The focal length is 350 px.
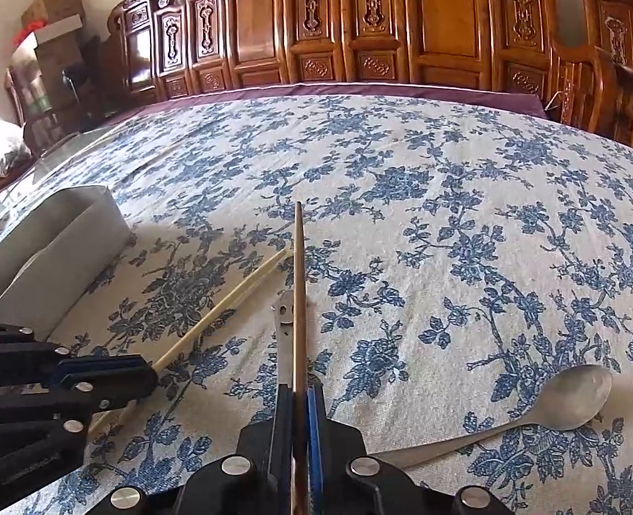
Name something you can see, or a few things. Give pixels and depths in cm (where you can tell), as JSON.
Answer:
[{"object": "pale chopstick", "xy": [208, 315], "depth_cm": 19.9}, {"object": "smaller metal spoon", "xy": [572, 396], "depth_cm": 11.9}, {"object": "dark brown chopstick", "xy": [299, 296]}]

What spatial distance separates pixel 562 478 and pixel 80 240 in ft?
1.117

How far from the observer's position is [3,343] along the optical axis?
0.119 metres

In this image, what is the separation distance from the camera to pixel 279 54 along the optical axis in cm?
117.0

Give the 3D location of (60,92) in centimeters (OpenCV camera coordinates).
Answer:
(-135.6, -97.0, 141.2)

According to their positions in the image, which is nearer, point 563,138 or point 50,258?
point 50,258

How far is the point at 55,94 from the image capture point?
1393 mm

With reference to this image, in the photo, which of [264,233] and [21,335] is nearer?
[21,335]

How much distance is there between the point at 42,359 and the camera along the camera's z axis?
0.127 meters

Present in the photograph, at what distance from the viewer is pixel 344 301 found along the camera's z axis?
20.0cm

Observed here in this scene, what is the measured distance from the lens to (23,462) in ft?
0.217

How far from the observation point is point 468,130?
1.261 feet

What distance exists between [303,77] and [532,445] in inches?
51.41

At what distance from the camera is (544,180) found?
0.283 m

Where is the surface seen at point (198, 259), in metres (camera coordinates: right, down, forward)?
(-0.086, 0.000, 0.250)

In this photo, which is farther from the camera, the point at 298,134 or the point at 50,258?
the point at 298,134

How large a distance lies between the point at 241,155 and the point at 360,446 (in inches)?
14.29

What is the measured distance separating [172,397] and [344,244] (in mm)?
145
